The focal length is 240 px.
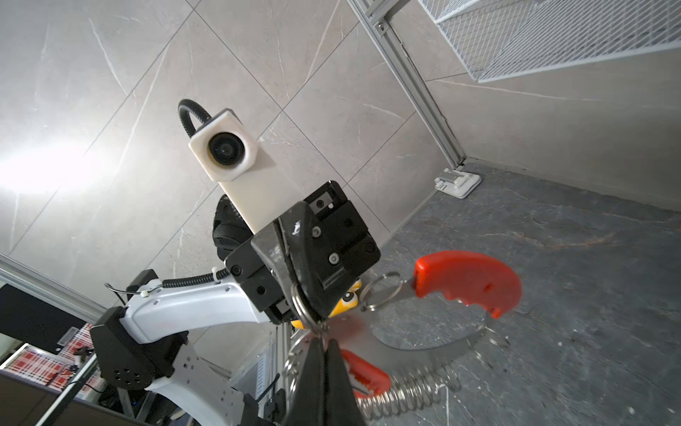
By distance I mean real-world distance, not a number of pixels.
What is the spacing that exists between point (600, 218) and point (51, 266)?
3.834 ft

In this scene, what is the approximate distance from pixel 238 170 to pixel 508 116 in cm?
53.4

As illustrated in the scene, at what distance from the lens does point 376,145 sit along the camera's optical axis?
67.2 cm

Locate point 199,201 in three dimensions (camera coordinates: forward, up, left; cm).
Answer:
(63.6, 3.1, 33.5)

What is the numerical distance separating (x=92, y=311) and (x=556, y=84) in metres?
1.120

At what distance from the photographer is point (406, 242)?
627mm

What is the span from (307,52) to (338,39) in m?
0.080

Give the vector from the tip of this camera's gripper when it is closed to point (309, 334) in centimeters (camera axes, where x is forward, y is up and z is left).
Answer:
(0.6, 0.3, 0.6)

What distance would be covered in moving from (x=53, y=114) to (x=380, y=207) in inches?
32.13

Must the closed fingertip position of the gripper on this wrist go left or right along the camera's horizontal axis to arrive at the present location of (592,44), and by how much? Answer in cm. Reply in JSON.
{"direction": "right", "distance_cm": 20.9}

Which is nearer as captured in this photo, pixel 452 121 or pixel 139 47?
pixel 139 47

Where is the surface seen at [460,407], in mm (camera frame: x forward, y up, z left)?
(341, -260, -194)

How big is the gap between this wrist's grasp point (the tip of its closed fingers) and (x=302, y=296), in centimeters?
2.1

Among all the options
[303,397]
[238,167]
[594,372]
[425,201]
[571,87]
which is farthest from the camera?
[425,201]

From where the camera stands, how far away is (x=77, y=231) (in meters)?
0.606

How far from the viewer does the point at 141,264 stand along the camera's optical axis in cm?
66.3

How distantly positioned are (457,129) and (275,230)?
65.2 centimetres

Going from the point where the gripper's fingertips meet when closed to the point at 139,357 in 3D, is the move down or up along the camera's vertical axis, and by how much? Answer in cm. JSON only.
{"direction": "down", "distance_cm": 12.7}

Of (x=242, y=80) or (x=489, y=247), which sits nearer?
(x=489, y=247)

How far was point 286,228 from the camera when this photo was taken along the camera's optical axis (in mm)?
146

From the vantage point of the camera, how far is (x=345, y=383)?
0.069 m

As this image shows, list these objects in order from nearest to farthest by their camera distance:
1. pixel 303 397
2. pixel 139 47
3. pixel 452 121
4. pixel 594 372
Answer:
1. pixel 303 397
2. pixel 594 372
3. pixel 139 47
4. pixel 452 121

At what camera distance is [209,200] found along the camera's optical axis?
2.100 ft

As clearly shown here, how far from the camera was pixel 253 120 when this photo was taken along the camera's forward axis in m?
0.595

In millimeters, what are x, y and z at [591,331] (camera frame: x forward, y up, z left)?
(297, -137, -332)

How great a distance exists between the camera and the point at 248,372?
767mm

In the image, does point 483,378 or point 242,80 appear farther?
point 242,80
